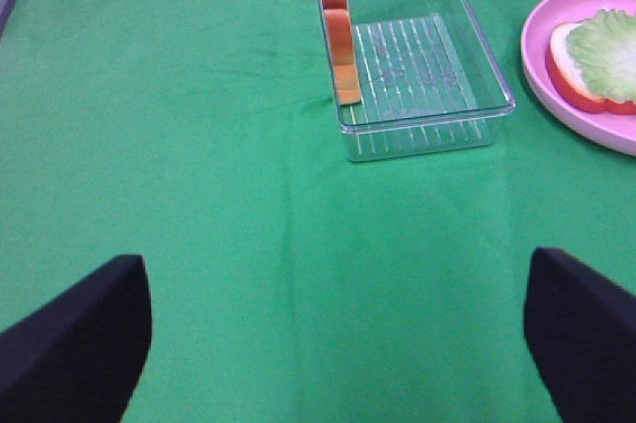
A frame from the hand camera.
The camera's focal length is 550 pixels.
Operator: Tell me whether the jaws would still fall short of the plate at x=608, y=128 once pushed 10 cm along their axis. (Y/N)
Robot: Y
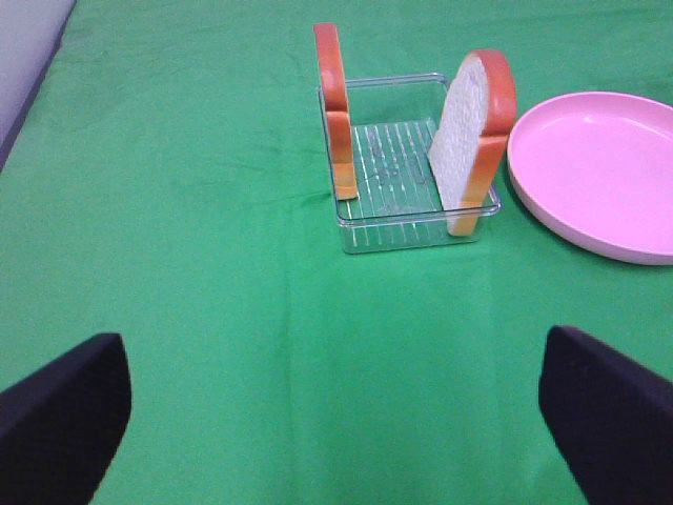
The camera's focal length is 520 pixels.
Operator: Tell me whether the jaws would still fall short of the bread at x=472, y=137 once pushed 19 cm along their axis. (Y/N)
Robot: Y
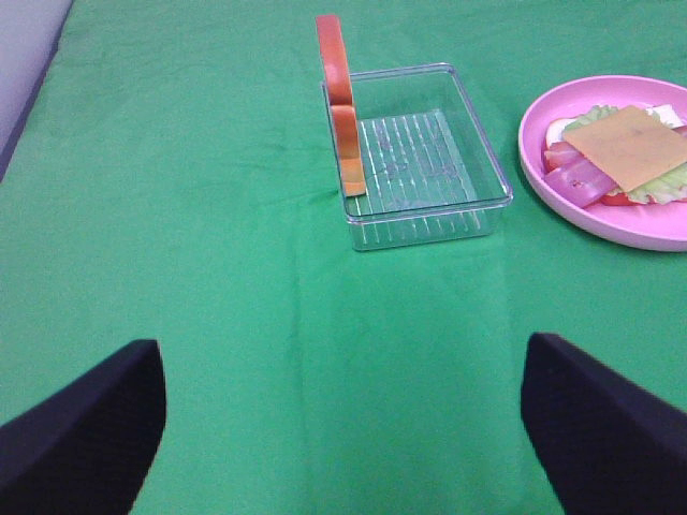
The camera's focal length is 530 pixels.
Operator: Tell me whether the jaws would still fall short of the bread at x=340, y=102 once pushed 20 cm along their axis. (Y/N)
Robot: Y
